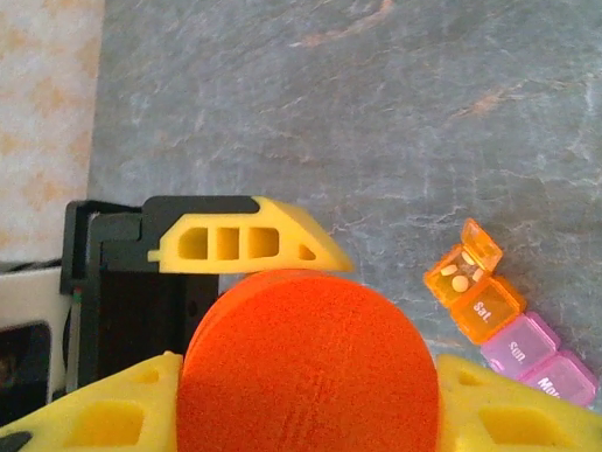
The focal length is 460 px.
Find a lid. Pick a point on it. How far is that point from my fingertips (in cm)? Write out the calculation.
Where the fingertips would meet: pixel (316, 381), depth ~ 9.3 cm
Lid: pixel (477, 242), depth ~ 27.0 cm
Ahead = object depth - fingertip depth = 27.0 - 9.3 = 17.7 cm
Right of the fingertips ~ 9.6 cm
Down from the fingertips ~ -1.6 cm
Distance = sqrt(ahead**2 + right**2 + down**2) = sqrt(17.7**2 + 9.6**2 + (-1.6)**2) = 20.2 cm
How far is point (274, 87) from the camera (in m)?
0.42
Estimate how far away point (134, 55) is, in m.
0.57
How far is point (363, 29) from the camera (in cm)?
36.2
